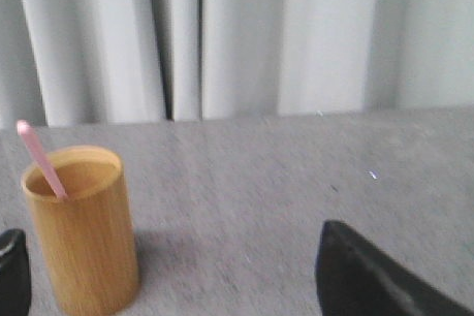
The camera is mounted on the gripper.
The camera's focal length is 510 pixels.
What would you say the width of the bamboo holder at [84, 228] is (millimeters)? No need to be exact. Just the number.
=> 75
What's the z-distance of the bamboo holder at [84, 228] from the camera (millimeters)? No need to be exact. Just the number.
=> 404
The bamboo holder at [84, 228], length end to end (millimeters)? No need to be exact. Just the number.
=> 149
